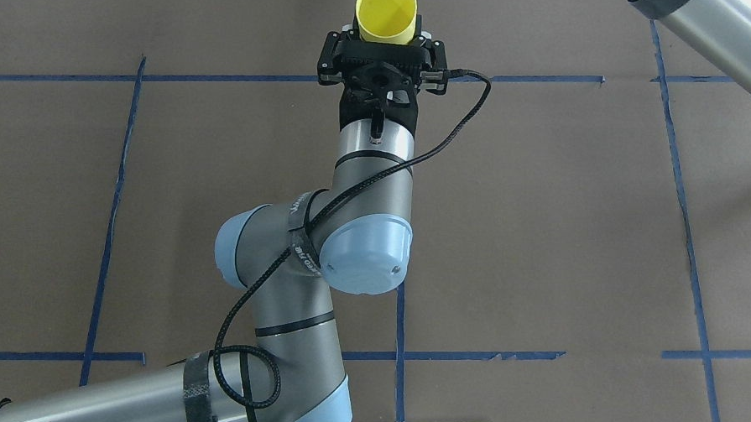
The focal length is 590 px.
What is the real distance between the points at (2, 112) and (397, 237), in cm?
70.9
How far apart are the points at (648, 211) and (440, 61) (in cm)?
39.7
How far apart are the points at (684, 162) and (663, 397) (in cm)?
32.4
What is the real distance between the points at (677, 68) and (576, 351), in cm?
45.5
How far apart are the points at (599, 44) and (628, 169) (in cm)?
20.8
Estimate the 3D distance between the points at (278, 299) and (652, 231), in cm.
53.9
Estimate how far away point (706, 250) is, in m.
0.809
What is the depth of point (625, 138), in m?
0.865
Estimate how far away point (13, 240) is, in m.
0.798
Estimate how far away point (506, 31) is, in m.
0.929
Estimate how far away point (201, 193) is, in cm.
82.8
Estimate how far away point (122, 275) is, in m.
0.789
